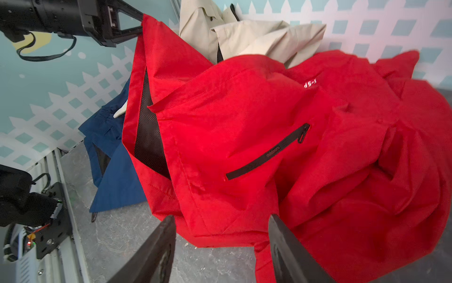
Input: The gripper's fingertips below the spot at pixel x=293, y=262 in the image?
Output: No.
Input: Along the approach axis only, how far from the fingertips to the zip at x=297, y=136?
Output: 20.7 cm.
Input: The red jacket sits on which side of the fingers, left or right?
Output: Right.
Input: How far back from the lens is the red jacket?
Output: 24.7 cm.
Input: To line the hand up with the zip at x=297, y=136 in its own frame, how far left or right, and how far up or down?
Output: 14.0 cm to the right, 4.4 cm down.
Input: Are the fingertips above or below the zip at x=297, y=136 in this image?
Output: Below.
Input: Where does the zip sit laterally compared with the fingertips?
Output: 14.0 cm to the right.
